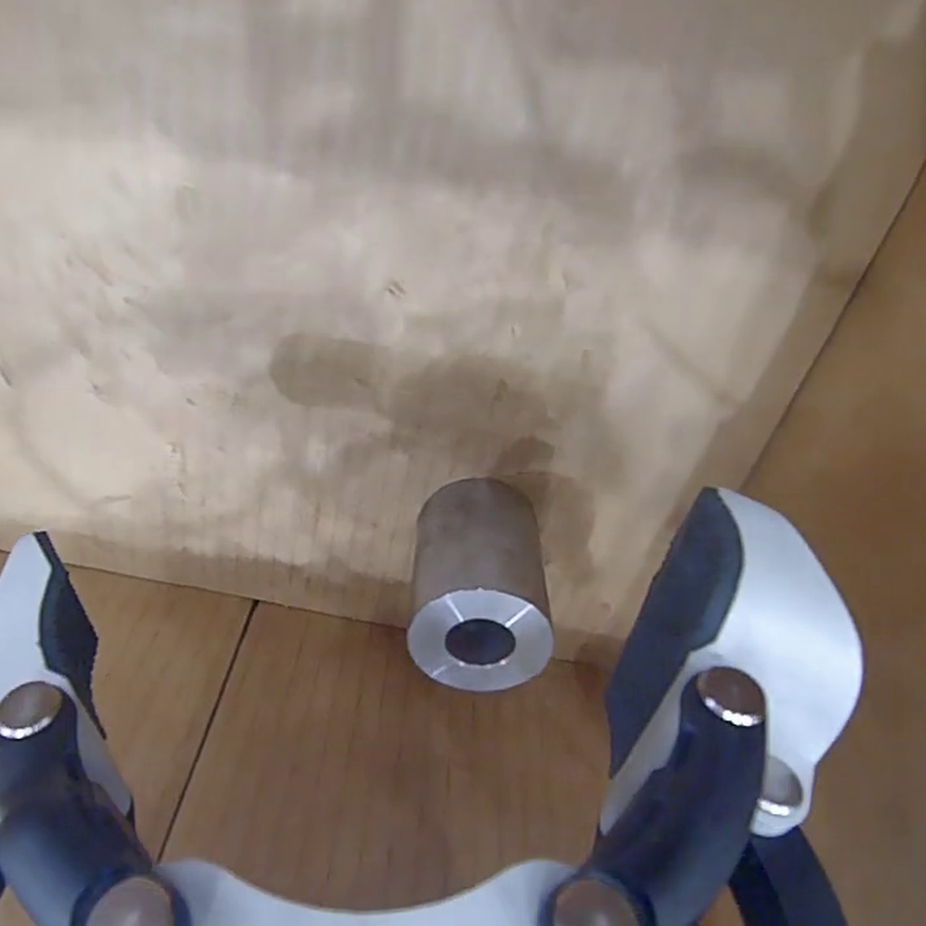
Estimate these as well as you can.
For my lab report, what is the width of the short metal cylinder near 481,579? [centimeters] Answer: 3.7 centimetres
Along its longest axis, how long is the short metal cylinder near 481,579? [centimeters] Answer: 6.3 centimetres
